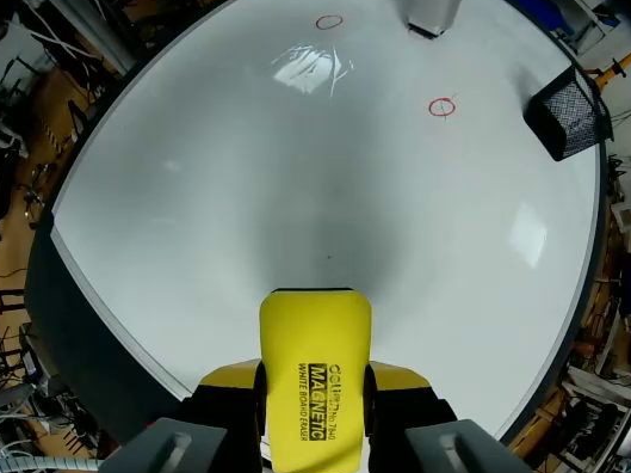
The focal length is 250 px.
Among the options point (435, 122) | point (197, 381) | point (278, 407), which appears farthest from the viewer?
point (435, 122)

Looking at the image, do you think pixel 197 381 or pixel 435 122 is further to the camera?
pixel 435 122

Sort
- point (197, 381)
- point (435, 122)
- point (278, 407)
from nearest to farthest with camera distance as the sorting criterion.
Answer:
point (278, 407) → point (197, 381) → point (435, 122)

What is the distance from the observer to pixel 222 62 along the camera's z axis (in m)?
0.198

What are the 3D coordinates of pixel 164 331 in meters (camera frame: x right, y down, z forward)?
(-0.125, 0.075, 0.169)

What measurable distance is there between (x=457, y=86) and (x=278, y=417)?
302 mm

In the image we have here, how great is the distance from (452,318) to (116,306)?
292 millimetres

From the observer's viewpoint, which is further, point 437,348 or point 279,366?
point 437,348

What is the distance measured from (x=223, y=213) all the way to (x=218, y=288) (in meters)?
0.056

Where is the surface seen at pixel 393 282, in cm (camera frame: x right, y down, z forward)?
(5.6, 3.3, 17.3)

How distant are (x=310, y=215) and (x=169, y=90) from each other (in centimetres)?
20.2

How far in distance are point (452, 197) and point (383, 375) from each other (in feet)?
0.510

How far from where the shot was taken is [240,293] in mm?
173

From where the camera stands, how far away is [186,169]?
18.4cm

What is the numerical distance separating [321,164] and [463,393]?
22.9cm

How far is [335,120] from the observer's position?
0.617 feet

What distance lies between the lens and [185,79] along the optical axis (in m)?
0.197

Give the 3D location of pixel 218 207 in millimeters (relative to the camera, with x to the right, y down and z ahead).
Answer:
(-73, -23, 180)

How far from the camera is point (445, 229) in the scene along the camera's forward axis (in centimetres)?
17.8

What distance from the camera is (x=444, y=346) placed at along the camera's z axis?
16.7cm

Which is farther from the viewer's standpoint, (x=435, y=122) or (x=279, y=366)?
(x=435, y=122)

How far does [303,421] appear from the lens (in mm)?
84

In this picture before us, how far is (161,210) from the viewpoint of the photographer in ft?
0.591
